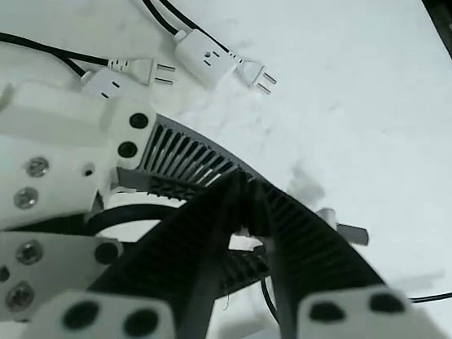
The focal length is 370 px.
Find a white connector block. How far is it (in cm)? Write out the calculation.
Pixel: (198, 53)
Edges: (176, 34), (224, 76)
Size in pixels = sqrt((224 - 176)**2 + (76 - 34)**2) = 64 px
True size ~ 4.7 cm
Depth = focal length * true size / size in pixels = 370 * 4.7 / 64 = 27.2 cm
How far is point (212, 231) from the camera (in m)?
0.099
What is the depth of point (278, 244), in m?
0.096
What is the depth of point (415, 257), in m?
0.334
